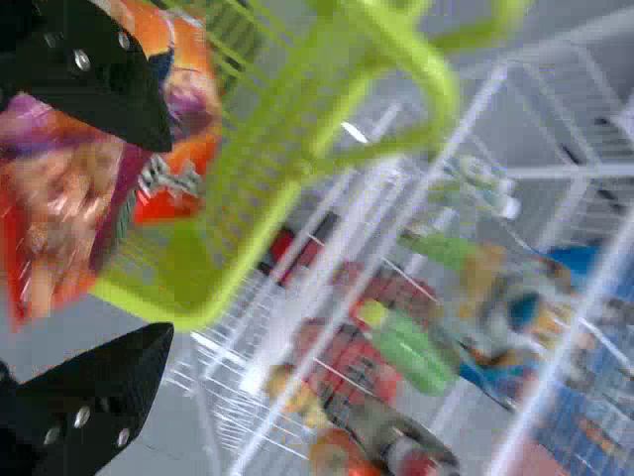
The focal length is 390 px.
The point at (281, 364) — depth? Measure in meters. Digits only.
0.82

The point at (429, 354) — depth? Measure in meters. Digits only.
0.50

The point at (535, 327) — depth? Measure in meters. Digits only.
0.45

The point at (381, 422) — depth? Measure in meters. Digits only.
0.47

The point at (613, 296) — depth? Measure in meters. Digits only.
0.42

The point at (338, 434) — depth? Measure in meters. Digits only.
0.52

